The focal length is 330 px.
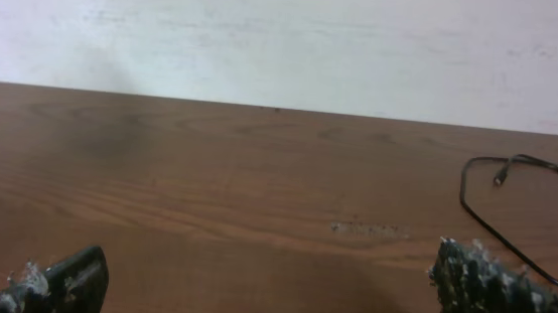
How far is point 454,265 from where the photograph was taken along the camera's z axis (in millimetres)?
89

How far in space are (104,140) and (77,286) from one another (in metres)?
0.47

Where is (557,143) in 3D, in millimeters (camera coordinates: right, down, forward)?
(456, -21, 554)

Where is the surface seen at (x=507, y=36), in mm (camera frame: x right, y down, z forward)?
(352, -185, 520)

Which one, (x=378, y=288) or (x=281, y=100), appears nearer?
(x=378, y=288)

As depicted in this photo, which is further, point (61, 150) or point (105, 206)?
point (61, 150)

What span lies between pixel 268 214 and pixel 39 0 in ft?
1.96

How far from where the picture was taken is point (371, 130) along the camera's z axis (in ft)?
1.85

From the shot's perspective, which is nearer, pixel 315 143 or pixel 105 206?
pixel 105 206

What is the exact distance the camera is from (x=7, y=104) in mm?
582

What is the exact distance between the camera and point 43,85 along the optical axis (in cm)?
66.9

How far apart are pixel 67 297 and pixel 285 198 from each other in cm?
32.6

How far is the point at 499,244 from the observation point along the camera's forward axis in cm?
34.8

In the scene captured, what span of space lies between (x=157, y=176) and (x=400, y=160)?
0.34 m

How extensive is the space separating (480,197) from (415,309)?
21.1 centimetres

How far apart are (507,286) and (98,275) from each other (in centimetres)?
10.1

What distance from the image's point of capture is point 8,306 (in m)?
0.06

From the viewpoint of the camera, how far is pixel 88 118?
0.55m

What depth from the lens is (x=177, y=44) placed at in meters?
0.59

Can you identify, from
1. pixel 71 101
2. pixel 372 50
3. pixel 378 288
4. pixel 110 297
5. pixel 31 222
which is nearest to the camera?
pixel 110 297

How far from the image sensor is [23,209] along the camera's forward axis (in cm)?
34.9

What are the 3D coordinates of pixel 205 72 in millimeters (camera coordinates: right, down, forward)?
(-138, -157, 610)

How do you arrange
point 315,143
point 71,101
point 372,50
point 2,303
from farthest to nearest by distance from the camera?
1. point 71,101
2. point 372,50
3. point 315,143
4. point 2,303
